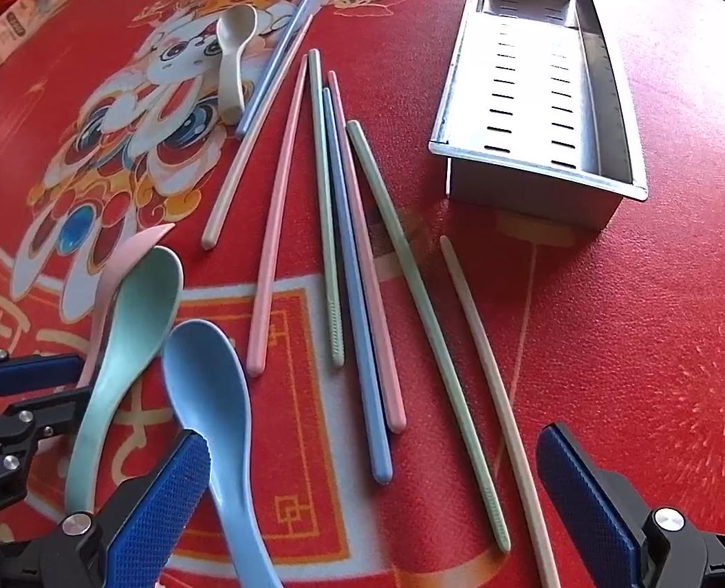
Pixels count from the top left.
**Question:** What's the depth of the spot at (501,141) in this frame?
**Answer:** 21.7cm.

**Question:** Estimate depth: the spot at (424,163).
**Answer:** 21.8cm.

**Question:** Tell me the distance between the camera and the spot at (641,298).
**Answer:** 17.1cm.

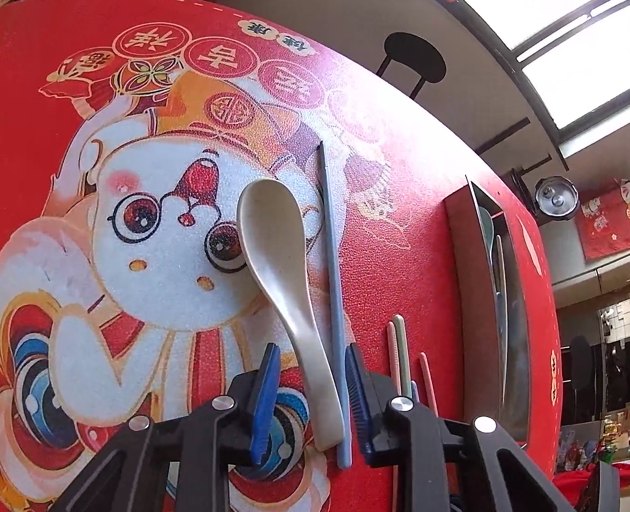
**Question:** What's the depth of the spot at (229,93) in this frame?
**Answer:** 18.7cm.

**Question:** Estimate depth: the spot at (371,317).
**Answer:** 17.9cm.

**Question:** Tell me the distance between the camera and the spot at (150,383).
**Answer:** 10.2cm.

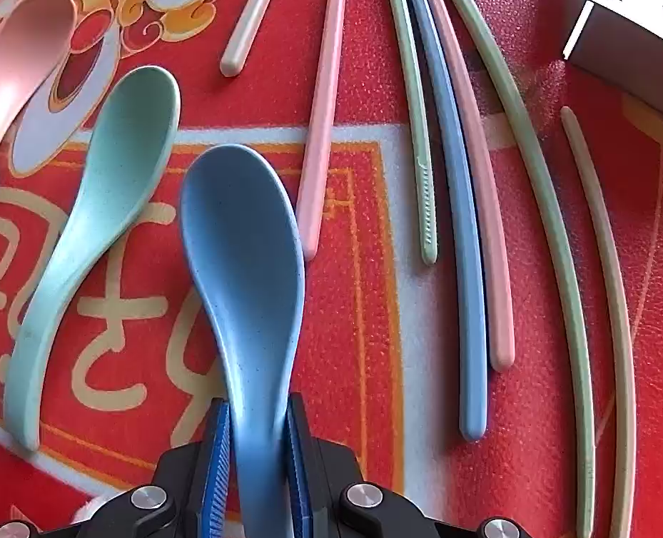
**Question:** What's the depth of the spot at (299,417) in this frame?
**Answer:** 10.2cm.

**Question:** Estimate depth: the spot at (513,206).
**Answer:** 12.9cm.

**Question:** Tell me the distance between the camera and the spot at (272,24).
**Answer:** 15.3cm.

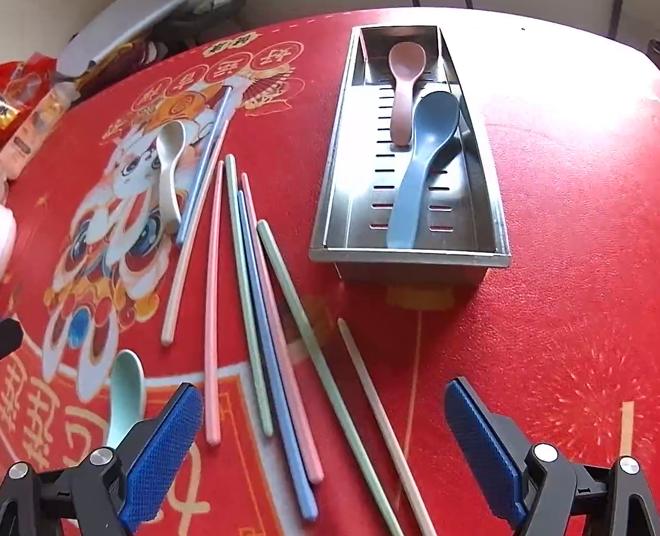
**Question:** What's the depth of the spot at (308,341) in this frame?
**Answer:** 18.1cm.

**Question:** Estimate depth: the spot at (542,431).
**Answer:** 13.2cm.

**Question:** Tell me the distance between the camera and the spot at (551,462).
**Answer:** 5.9cm.

